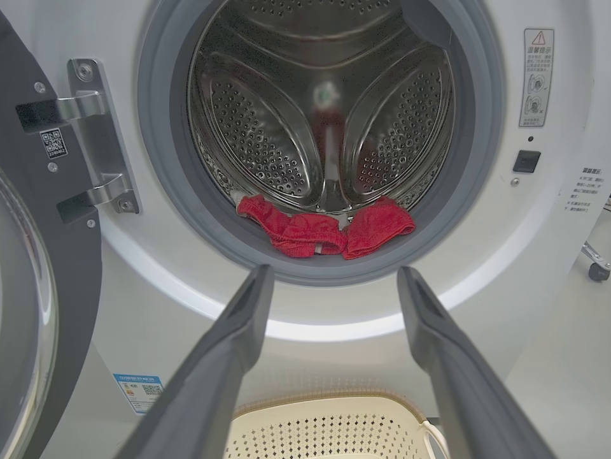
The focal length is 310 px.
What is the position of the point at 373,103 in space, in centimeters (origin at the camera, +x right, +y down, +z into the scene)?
(13.3, -24.4, 59.8)

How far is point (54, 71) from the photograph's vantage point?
0.875 ft

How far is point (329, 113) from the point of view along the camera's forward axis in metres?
0.611

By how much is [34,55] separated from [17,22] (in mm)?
23

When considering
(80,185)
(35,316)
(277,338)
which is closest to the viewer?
(35,316)

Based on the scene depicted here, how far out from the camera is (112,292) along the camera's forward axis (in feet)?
1.192

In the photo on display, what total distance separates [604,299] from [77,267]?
1.248 m

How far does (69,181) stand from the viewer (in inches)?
10.40

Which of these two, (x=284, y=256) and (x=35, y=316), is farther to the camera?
(x=284, y=256)

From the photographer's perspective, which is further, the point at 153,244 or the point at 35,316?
the point at 153,244

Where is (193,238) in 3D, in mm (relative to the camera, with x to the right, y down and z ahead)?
(-117, 10, 340)

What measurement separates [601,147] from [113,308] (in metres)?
0.524

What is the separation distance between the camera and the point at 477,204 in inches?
11.35

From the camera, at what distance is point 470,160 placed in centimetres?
26.8

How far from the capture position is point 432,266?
13.00 inches

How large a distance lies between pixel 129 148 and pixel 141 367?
30.1cm

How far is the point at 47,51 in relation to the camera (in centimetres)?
25.5

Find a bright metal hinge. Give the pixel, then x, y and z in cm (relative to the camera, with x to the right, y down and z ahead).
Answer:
(93, 134), at (-18.6, -8.4, 29.2)
